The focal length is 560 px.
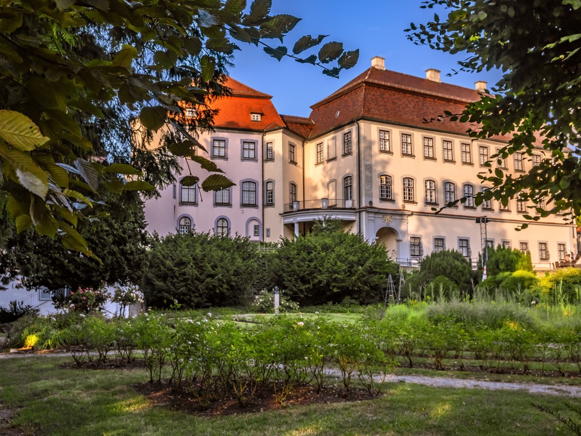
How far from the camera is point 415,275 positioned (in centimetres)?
2589

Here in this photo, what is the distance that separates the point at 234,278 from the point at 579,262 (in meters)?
18.3

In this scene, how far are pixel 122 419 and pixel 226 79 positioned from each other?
5.54m

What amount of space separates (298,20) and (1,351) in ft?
43.4

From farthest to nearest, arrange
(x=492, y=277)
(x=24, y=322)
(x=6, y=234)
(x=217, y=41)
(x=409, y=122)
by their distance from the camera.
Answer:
(x=409, y=122) > (x=492, y=277) > (x=24, y=322) > (x=6, y=234) > (x=217, y=41)

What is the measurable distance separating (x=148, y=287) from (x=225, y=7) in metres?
21.9

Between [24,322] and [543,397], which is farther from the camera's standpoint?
[24,322]

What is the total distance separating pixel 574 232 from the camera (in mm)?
43266

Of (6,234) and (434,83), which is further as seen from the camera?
(434,83)

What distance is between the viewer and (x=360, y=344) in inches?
272

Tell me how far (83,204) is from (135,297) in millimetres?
15767

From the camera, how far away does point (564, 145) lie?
187 inches

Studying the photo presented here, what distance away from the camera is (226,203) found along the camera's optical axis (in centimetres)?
3572

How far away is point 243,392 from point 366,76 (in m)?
33.4

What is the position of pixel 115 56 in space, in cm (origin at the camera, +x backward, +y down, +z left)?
(-142, -41, 45)

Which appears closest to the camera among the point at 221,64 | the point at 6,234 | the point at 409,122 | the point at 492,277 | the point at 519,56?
the point at 519,56

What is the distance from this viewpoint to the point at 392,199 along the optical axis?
35600mm

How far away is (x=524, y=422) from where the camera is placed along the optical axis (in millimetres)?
5299

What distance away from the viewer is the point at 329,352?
22.7 feet

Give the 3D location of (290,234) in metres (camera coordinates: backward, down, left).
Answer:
(-36.22, 1.05, 0.02)

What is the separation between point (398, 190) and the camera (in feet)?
118

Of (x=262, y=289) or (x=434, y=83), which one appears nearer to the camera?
(x=262, y=289)

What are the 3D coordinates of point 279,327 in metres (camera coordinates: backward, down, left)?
(-7.75, 1.51, 0.15)
